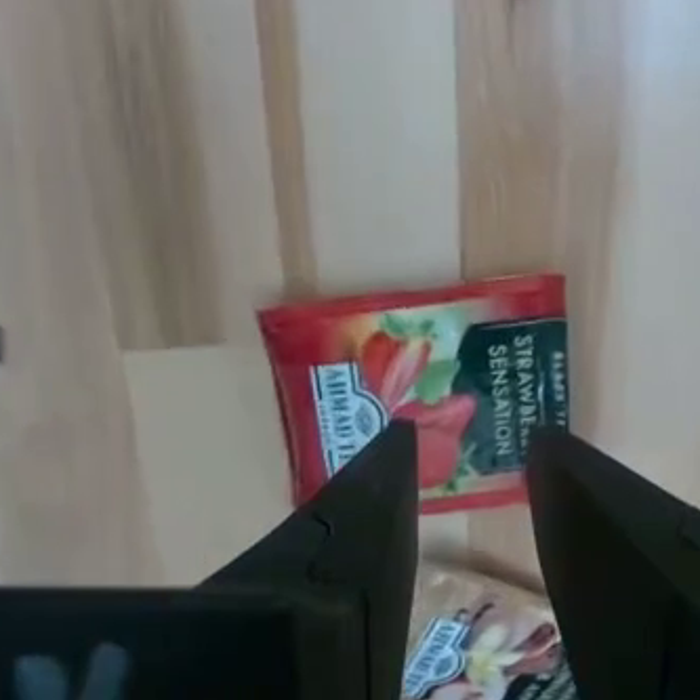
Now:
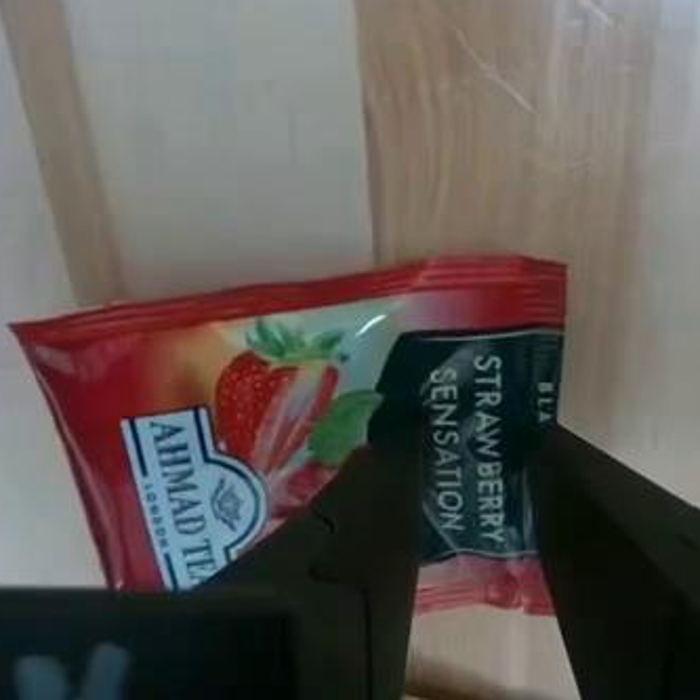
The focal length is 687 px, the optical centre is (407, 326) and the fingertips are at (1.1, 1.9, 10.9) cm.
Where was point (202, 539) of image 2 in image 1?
[350, 441]
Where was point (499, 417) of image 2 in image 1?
[531, 376]
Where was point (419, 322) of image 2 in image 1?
[481, 316]
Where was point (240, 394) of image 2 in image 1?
[375, 355]
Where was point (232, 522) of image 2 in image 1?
[367, 432]
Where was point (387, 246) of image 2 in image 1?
[467, 264]
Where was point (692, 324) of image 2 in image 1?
[644, 320]
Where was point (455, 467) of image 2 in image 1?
[506, 411]
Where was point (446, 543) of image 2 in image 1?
[499, 463]
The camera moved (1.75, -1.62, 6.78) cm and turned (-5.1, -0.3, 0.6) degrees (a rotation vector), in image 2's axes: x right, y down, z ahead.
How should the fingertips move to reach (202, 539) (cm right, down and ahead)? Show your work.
Match in image 1: (350, 441)
Lens distortion: small
With the camera's turn undone = (350, 441) rotated by (5.1, 0.3, -0.6) degrees = (355, 379)
Disparity in y = 379 - 539 = -160 px
Pixels from centre = 379 - 326 = 53 px
Depth = (focal length · move down - pixels from centre · move ahead) / disparity = (687 · (-1.62) - 53 · 6.78) / (-160) = (-1112.94 - 359.34) / (-160) = -1472.28 / (-160) = 9.2 cm
Right of the camera = (x - centre x) · depth / focal length = (202 - 407) · 9.2 / 687 = -2.7 cm
Down from the camera = (y - centre y) · depth / focal length = (539 - 326) · 9.2 / 687 = 2.9 cm
Offset = (right, down, depth) - fingertips = (-2.7, 2.9, 9.2) - (1.1, 1.9, 10.9) = (-3.8, 1.0, -1.7) cm
Would closing now pinch that exact spot? maybe
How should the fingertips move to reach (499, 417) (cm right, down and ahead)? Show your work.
Match in image 1: (531, 376)
Lens distortion: small
With the camera's turn undone = (531, 376) rotated by (5.1, 0.3, -0.6) degrees = (535, 313)
Disparity in y = 313 - 417 = -104 px
Pixels from centre = 313 - 326 = -13 px
Depth = (focal length · move down - pixels from centre · move ahead) / disparity = (687 · (-1.62) - (-13) · 6.78) / (-104) = (-1112.94 - (-88.14)) / (-104) = -1024.8 / (-104) = 9.9 cm
Right of the camera = (x - centre x) · depth / focal length = (499 - 407) · 9.9 / 687 = 1.3 cm
Down from the camera = (y - centre y) · depth / focal length = (417 - 326) · 9.9 / 687 = 1.3 cm
Offset = (right, down, depth) - fingertips = (1.3, 1.3, 9.9) - (1.1, 1.9, 10.9) = (0.2, -0.6, -1.0) cm
Would closing now pinch that exact spot? yes
